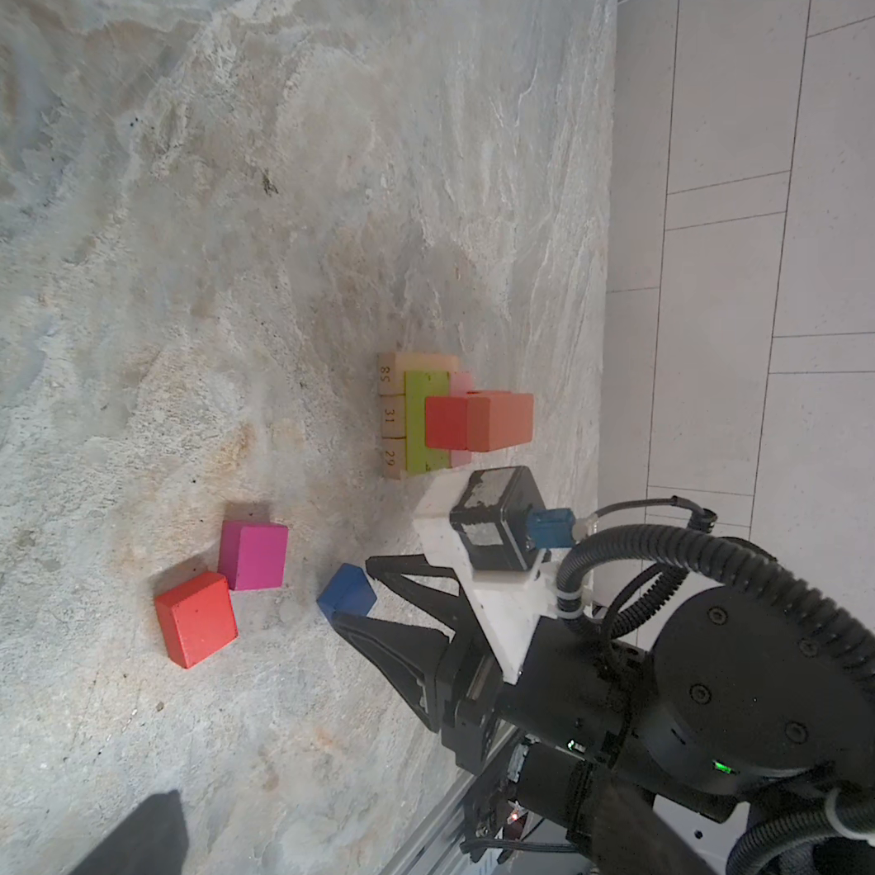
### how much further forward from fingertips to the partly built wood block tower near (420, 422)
10.7 inches

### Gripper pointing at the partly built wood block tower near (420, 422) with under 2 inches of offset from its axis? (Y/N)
Y

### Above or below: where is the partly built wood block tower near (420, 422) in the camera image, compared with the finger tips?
above

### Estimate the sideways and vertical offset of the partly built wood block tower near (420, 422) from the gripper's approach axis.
right 0.9 inches, down 1.1 inches

